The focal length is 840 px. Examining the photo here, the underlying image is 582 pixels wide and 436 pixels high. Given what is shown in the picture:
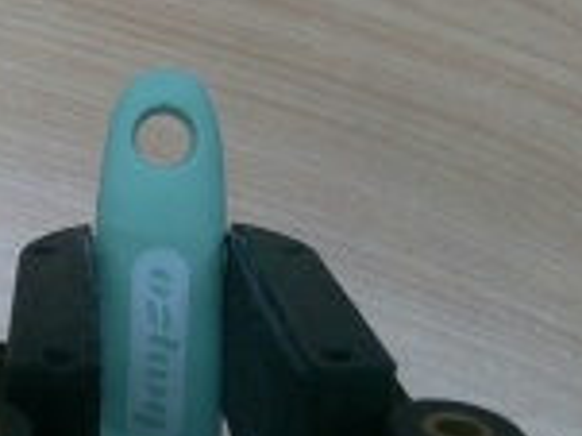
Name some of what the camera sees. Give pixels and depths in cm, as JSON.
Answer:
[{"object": "mint-green utensil handle", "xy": [159, 341], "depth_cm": 10.1}]

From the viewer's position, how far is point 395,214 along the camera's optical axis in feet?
0.592

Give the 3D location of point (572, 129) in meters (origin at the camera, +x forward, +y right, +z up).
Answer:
(0.192, 0.056, 0.018)

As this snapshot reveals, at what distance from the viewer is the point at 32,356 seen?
0.243ft

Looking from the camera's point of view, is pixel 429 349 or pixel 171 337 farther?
pixel 429 349

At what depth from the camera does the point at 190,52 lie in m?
0.184

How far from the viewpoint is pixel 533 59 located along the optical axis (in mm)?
196

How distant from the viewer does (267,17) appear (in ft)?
0.619

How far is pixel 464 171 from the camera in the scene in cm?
18.5

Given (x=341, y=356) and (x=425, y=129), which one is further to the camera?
(x=425, y=129)

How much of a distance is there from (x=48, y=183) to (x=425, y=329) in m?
0.081

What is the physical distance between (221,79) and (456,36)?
2.02 inches

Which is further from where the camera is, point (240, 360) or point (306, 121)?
point (306, 121)

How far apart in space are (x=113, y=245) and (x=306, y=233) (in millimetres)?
77

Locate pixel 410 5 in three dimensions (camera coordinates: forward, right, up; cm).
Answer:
(19.5, 2.4, 4.6)

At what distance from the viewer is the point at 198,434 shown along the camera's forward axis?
0.105 meters

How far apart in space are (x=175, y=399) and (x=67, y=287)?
23 millimetres

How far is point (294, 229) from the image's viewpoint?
176 mm
